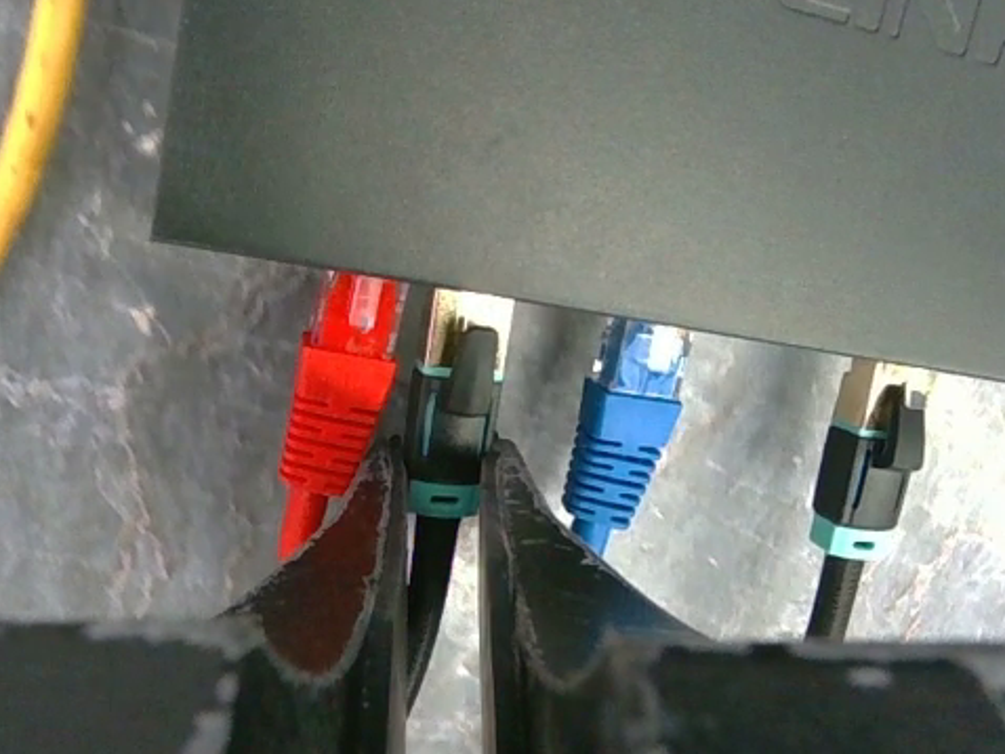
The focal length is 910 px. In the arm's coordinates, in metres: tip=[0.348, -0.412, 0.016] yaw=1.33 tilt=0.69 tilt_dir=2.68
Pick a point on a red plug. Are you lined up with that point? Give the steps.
Red plug: at (350, 341)
Where the gripper would land if it went straight down: (443, 449)
Gap right in the picture ≈ -0.016 m
Gap up in the picture ≈ 0.024 m
Picture right, in the arm's axes = (cos(yaw), sin(yaw)) = (cos(1.33), sin(1.33)) = (0.238, 0.971)
Picture up, in the arm's axes = (-sin(yaw), cos(yaw)) = (-0.971, 0.238)
Move = gap right × picture right + gap up × picture up = -0.016 × (0.238, 0.971) + 0.024 × (-0.971, 0.238) = (-0.027, -0.010) m
Target = tip + move = (0.348, -0.412) + (-0.027, -0.010) = (0.321, -0.422) m
Distance to move = √((-0.027)² + (-0.010)²) = 0.029 m
Lined up (within 0.02 m)? 0.029 ≥ 0.02, so no
